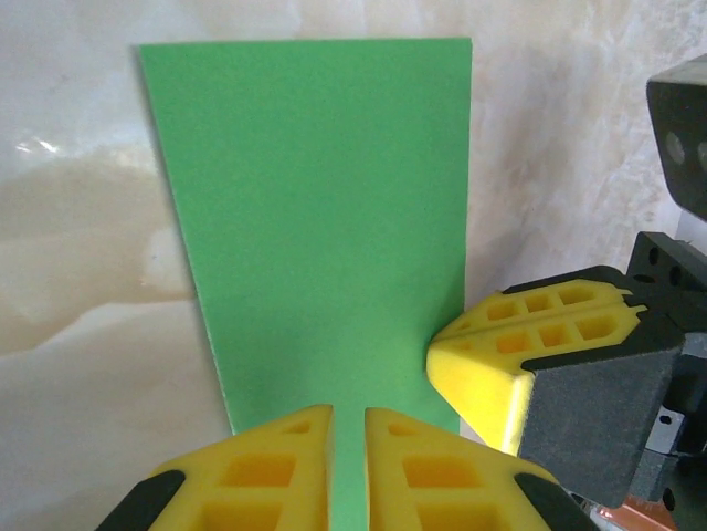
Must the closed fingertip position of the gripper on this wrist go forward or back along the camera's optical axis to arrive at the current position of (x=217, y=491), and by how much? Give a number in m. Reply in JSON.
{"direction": "back", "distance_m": 0.034}

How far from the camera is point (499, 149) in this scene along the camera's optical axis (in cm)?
15.4

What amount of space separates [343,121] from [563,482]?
121 millimetres

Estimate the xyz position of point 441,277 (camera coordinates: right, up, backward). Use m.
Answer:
(0.032, -0.003, -0.146)

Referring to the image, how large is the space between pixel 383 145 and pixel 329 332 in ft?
0.164

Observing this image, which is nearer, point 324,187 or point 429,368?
point 324,187

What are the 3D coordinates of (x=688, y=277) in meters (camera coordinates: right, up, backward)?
(0.106, -0.002, -0.133)

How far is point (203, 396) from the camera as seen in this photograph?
3.58 inches

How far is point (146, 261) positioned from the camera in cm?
7.6

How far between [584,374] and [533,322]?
1.02 inches

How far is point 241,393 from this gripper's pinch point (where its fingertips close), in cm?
2.6

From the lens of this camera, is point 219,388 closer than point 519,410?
Yes

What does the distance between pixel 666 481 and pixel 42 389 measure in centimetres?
16.2

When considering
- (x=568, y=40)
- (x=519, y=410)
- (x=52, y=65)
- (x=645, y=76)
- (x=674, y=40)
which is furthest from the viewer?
(x=674, y=40)

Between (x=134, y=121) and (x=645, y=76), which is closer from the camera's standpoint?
(x=134, y=121)

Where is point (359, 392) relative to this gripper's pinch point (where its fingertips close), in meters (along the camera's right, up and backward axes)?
(0.003, -0.002, -0.036)

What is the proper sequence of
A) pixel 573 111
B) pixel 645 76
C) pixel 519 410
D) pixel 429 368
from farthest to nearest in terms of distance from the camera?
1. pixel 645 76
2. pixel 573 111
3. pixel 429 368
4. pixel 519 410

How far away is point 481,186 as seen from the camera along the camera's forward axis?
0.494ft

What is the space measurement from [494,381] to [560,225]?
0.124 metres

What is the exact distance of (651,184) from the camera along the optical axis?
339 mm

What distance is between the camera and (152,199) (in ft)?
0.242

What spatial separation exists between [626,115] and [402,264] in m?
0.211

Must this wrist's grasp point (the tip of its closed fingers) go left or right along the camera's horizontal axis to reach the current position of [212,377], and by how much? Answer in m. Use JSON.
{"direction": "left", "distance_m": 0.029}

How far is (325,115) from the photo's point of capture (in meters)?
0.095

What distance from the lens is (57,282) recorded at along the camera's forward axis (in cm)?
6.7

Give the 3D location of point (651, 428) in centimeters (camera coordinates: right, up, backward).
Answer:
(8.3, -4.3, -11.7)

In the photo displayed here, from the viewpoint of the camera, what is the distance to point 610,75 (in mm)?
216
